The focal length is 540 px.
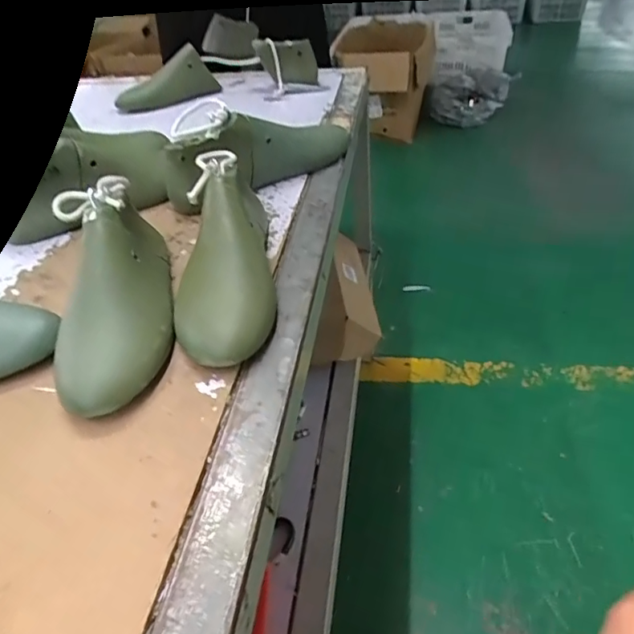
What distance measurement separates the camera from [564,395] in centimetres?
127.2

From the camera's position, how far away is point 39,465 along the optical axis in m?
0.342

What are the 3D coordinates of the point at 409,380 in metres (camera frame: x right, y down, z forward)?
(0.247, 0.170, 1.430)

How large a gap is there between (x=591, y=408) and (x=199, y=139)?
1068 mm

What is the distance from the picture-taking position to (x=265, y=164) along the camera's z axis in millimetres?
624

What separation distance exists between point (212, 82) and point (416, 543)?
3.106 ft

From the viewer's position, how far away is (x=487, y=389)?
4.439ft

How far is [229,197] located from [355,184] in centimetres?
65.9

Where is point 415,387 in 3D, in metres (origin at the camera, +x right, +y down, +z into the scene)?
(0.256, 0.183, 1.397)

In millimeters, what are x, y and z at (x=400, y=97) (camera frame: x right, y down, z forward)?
(416, -1089, 2665)

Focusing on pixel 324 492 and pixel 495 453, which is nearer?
pixel 324 492

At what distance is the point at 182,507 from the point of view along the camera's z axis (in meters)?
0.313

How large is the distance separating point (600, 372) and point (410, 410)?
505 millimetres

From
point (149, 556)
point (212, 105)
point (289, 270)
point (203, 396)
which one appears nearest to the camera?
point (149, 556)

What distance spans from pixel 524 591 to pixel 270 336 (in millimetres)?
823

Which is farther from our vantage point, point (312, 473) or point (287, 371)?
point (312, 473)

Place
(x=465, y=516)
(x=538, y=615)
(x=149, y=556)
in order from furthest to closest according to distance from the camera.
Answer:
(x=465, y=516)
(x=538, y=615)
(x=149, y=556)

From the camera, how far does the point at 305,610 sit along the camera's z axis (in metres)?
0.634

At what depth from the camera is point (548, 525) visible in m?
1.067

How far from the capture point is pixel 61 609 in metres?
0.274

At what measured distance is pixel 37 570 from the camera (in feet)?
0.950

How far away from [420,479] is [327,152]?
2.542 ft

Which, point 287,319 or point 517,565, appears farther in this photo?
point 517,565
